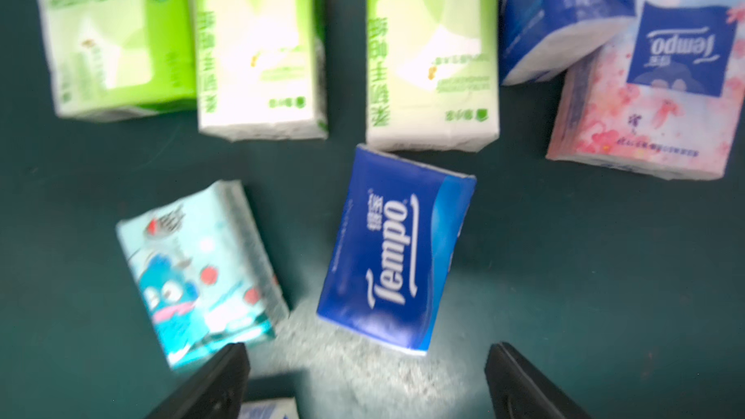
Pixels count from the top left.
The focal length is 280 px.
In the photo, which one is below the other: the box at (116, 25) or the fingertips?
the fingertips
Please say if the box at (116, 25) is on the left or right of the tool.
left
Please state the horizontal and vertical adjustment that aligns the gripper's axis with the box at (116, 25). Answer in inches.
4.4 inches to the left, then 4.0 inches up
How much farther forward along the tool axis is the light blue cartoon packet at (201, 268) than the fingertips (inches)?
1.5 inches
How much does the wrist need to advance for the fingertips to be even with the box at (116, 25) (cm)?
8.0 centimeters
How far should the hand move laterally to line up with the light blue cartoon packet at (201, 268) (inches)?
2.9 inches to the left
